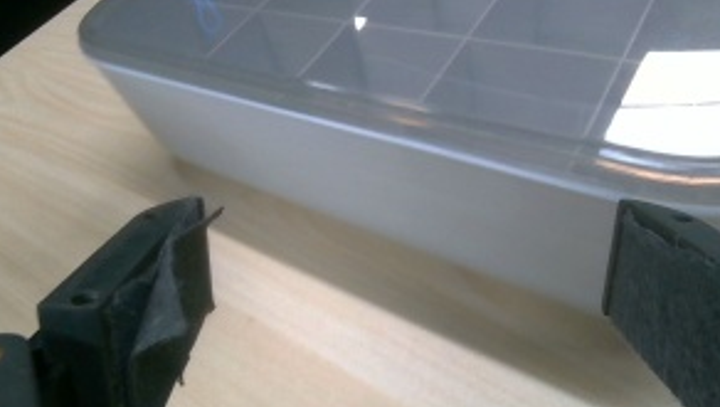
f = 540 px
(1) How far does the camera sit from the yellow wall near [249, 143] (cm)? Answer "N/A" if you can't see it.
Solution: N/A
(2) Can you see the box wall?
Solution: Yes
